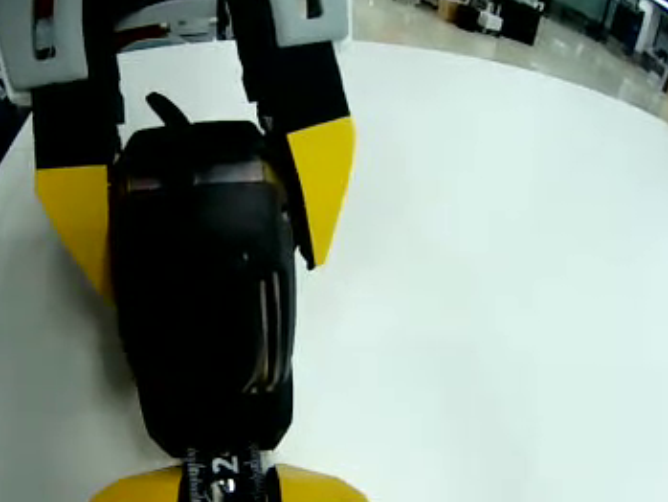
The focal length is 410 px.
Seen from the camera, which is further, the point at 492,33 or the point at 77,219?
the point at 492,33

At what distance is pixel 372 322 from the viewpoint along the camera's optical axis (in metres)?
0.17

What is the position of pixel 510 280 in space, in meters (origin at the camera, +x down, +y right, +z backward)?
(0.014, 0.096, -0.203)

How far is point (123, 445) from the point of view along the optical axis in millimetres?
114

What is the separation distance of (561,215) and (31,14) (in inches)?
12.11

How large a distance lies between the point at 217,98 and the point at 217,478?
0.27 meters

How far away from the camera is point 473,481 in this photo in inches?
5.06

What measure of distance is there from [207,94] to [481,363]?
269 millimetres

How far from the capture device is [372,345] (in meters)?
0.16

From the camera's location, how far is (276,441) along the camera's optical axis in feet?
0.37

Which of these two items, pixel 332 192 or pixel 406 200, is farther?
pixel 406 200

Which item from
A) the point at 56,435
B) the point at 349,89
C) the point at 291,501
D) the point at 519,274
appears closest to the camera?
the point at 291,501

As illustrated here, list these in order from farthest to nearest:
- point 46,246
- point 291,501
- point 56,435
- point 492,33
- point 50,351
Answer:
point 492,33, point 46,246, point 50,351, point 56,435, point 291,501

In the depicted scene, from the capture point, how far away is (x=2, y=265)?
0.503 ft

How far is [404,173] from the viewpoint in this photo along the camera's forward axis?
0.25 metres

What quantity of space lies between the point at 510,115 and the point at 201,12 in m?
0.70

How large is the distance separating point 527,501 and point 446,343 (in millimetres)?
77

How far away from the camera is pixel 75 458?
105mm

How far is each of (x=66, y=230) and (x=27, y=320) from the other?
0.08 metres

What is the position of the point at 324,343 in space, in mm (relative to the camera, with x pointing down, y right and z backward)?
(37, -3, -159)

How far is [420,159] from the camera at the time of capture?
10.51 inches

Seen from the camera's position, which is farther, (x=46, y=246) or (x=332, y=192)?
(x=46, y=246)

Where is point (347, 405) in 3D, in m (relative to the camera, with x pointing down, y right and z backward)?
(0.056, 0.007, -0.142)
